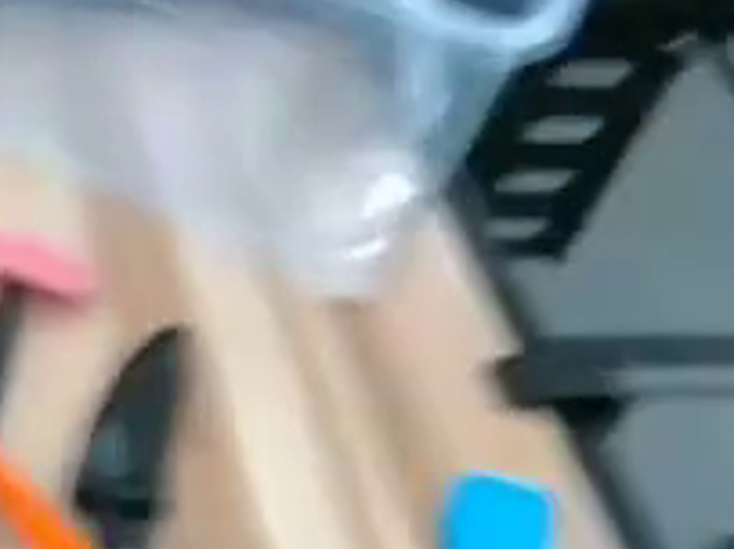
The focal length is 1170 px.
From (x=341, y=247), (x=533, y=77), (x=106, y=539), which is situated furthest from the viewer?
(x=533, y=77)

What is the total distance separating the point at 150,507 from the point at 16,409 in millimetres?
71

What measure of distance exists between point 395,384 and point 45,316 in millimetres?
151

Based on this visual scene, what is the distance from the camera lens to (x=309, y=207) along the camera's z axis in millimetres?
512

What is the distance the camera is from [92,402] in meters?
0.449

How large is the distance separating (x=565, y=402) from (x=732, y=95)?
7.467 feet

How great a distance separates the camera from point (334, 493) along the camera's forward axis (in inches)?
17.85

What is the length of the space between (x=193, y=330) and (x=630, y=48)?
0.413 metres

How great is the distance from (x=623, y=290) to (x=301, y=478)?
1.677 meters

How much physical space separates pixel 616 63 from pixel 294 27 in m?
0.391

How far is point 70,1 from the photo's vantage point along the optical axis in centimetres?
47.6

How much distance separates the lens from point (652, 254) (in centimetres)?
217.5

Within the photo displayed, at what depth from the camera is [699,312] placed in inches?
82.16

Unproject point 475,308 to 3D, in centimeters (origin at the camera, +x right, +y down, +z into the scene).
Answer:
(4.7, 1.7, 56.1)

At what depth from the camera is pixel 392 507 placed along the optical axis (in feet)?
1.496

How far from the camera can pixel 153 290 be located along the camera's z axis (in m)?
0.506

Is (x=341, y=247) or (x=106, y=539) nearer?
(x=106, y=539)

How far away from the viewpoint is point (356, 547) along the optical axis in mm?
437

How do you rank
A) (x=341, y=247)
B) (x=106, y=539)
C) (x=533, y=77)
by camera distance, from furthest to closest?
(x=533, y=77) > (x=341, y=247) > (x=106, y=539)

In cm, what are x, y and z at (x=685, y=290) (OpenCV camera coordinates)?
(51.9, 3.6, 212.0)

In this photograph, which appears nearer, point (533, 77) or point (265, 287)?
point (265, 287)

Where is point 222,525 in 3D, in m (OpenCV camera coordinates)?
(-0.053, 0.092, 0.425)
